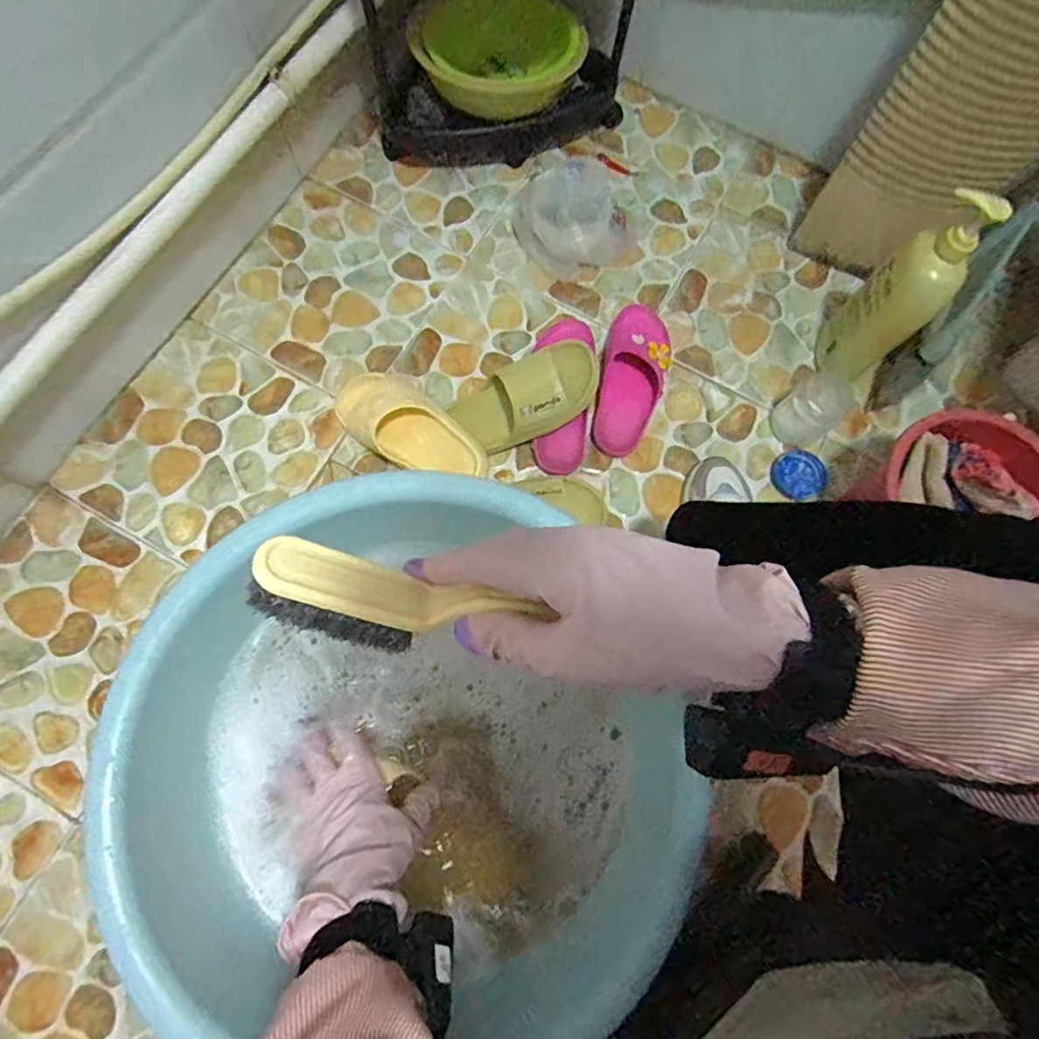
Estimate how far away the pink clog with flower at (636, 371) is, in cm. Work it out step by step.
Endpoints: (650, 308), (609, 456)
True size: about 21.7 cm
Size in the image = sqrt((650 - 609)^2 + (456 - 308)^2) = 154 px
Focal length: about 590 px
Distance from the camera = focal length * true size / size in the image = 590 * 21.7 / 154 = 83.1 cm
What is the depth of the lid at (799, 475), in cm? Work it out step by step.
Endpoints: (769, 475), (829, 475)
True size: about 8.5 cm
Size in the image = 829 - 769 = 60 px
Distance from the camera = focal length * true size / size in the image = 590 * 8.5 / 60 = 83.6 cm
